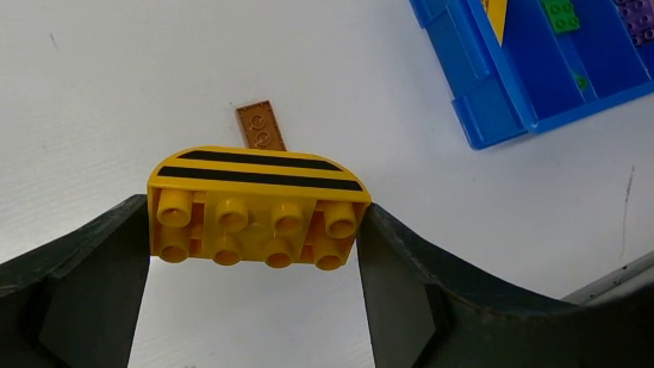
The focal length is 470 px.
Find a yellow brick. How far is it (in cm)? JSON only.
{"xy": [259, 207], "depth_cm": 13.3}
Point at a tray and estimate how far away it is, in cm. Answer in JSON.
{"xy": [463, 82], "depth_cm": 44.0}
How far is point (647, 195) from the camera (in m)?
0.49
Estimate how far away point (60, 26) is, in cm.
40.1
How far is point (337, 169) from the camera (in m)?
0.14
